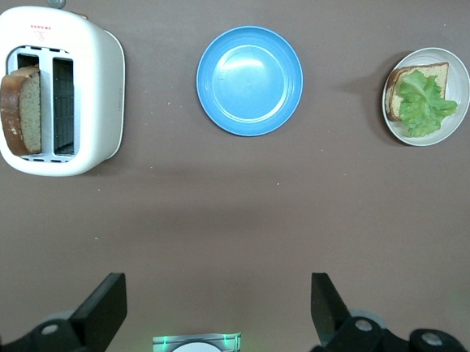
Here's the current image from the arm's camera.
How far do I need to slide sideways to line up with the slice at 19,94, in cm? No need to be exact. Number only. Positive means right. -24
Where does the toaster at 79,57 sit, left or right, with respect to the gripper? left
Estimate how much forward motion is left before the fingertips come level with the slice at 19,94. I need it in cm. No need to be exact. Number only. 20
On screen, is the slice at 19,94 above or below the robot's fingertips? above
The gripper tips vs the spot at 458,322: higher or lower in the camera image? higher
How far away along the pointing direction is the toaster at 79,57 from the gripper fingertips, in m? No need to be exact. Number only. 0.26
